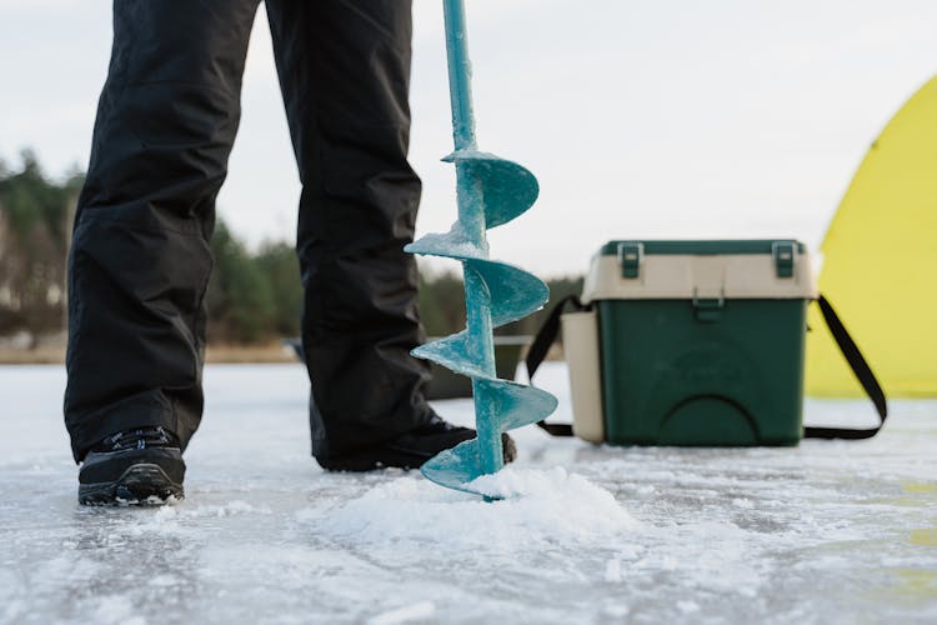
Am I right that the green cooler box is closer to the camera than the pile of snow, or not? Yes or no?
No
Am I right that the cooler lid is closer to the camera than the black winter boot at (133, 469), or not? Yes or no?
No
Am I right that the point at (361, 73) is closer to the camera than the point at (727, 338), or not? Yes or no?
Yes
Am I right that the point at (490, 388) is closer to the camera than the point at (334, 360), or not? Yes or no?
Yes
